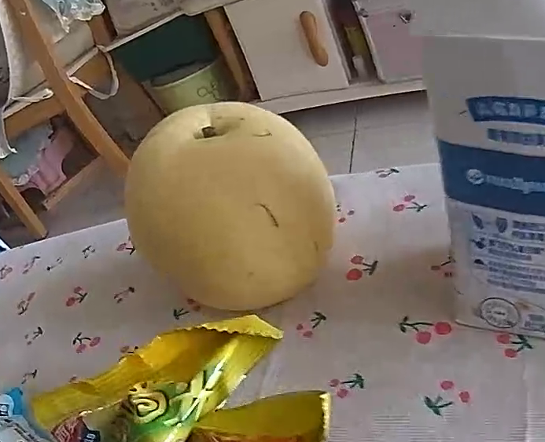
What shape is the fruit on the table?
Roughly round
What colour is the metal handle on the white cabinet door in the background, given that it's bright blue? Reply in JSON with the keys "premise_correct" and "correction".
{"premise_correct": false, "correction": "The handle on the white cabinet door is orange-brown, not bright blue."}
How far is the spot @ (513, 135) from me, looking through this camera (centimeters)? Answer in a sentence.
From the lens, the spot @ (513, 135) is about 10.4 centimeters away.
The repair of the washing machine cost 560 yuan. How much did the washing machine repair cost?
560 yuan
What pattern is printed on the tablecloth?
The tablecloth has small red cherries with green stems and leaves on a pale background.
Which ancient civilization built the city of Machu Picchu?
Machu Picchu was built by the Inca.
